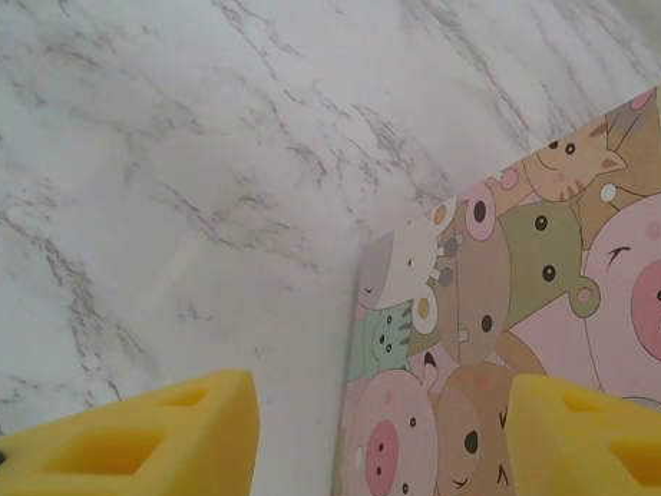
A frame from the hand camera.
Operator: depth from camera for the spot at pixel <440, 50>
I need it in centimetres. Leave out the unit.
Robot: 37.6
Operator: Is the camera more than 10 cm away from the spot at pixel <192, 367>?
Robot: yep
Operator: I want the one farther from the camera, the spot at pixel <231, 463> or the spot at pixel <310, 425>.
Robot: spot at pixel <310, 425>
